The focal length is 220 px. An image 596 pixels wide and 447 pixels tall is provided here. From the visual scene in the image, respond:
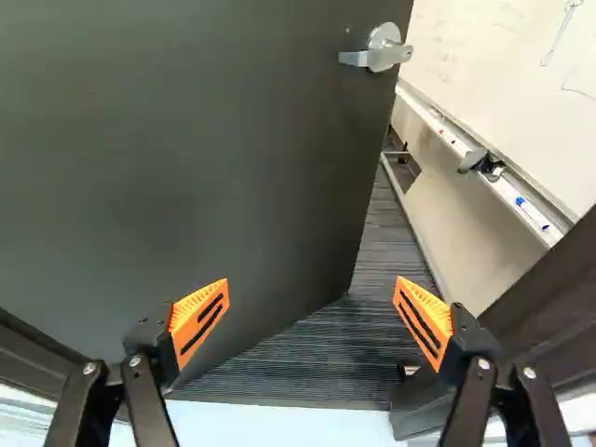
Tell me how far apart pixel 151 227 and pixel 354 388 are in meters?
0.910

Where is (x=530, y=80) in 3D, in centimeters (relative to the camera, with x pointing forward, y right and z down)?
(60.9, 64.6, -44.3)

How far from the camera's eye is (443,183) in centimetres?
127.7

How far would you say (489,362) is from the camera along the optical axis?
0.105 m

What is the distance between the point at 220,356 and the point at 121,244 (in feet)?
2.161

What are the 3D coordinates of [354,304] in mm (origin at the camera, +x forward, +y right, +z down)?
(1118, 245, 358)

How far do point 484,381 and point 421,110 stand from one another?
4.735 ft

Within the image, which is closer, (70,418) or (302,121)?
(70,418)

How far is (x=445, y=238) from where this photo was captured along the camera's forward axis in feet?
3.943

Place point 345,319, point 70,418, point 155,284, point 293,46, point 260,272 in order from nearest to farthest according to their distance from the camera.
point 70,418
point 293,46
point 155,284
point 260,272
point 345,319

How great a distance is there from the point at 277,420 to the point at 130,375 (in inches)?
37.07

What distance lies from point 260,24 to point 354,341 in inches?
42.73

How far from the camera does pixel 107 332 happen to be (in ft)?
1.816

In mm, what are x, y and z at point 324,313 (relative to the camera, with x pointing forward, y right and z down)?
(1088, 92, 389)

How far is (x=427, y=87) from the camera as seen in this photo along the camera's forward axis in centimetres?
120.2

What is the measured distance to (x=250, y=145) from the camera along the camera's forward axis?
0.453 meters

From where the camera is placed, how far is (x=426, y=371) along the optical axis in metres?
0.603

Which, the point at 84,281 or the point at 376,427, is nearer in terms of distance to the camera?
the point at 84,281

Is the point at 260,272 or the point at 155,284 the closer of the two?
the point at 155,284

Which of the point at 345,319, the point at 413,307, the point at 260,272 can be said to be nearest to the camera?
the point at 413,307

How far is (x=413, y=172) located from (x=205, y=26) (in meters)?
2.046

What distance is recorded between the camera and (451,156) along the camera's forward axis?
1.238 m

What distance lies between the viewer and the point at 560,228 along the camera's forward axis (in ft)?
1.721
